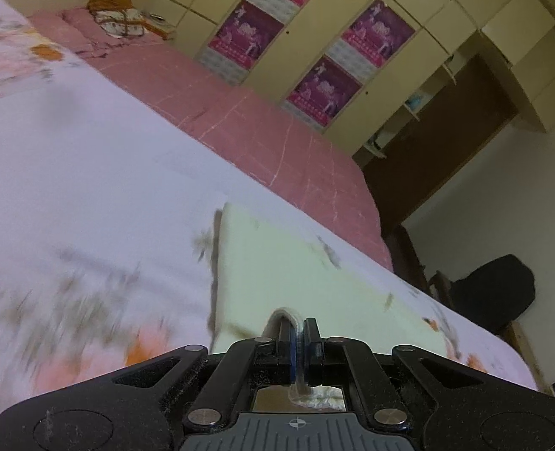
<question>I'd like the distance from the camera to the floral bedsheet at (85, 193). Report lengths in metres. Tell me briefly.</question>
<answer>Roughly 0.19 m from the viewpoint.</answer>
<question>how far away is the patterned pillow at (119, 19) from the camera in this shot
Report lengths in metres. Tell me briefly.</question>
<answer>Roughly 1.23 m.</answer>
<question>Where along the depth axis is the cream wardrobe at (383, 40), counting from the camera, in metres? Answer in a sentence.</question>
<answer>It's roughly 2.01 m from the lens.</answer>
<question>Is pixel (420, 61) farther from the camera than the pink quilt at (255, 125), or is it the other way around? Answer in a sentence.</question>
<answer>Pixel (420, 61) is further away.</answer>
